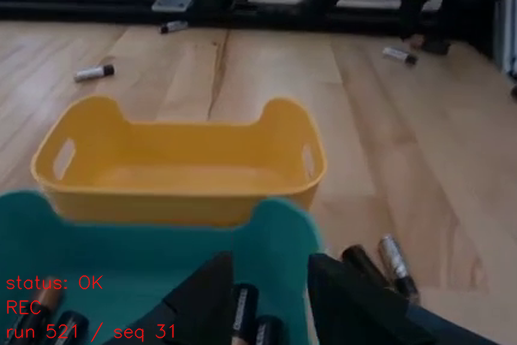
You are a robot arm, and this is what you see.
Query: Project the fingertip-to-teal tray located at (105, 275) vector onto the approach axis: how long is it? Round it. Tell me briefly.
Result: Something like 9 centimeters.
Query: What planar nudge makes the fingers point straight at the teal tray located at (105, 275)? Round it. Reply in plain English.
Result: 8 centimeters left and 6 centimeters down in the gripper's own frame.
